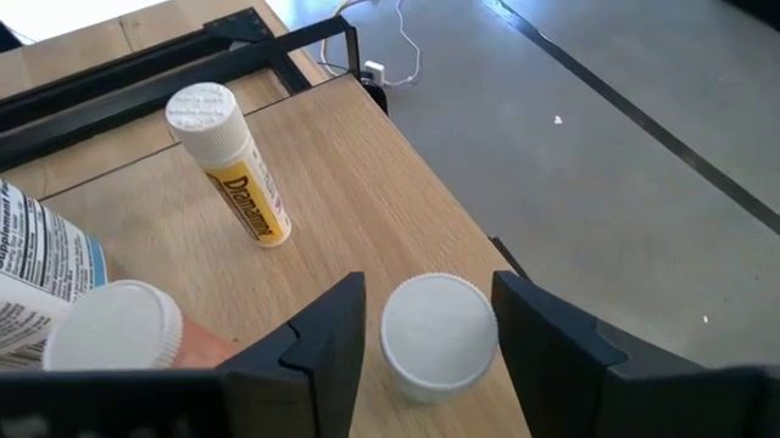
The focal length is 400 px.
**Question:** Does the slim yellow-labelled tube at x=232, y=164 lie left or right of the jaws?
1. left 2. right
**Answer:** 1

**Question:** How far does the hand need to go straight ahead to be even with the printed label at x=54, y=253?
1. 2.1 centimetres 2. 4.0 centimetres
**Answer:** 1

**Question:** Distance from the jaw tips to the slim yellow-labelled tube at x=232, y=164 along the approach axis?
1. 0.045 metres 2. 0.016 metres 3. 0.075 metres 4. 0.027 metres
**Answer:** 2

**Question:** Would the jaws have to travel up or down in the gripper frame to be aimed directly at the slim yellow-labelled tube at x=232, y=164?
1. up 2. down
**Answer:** 1

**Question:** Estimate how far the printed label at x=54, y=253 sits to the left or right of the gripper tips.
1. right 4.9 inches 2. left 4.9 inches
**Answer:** 2

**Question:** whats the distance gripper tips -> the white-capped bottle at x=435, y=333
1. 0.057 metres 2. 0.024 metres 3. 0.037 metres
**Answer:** 2

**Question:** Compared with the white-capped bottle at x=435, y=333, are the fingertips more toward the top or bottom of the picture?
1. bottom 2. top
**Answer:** 2

